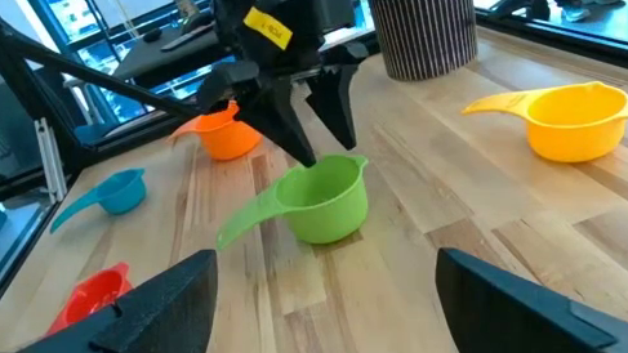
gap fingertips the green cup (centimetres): 22.0
